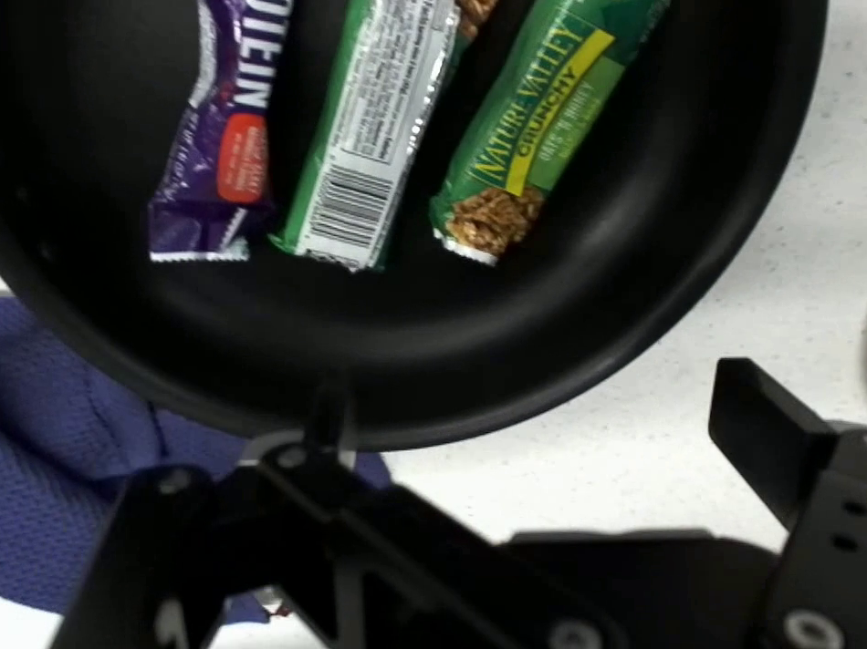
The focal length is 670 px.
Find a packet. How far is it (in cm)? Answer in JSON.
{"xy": [582, 36], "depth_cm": 23.3}
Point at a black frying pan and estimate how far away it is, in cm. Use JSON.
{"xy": [51, 73], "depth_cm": 23.0}
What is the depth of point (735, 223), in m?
0.247
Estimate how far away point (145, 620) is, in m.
0.078
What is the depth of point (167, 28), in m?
0.236
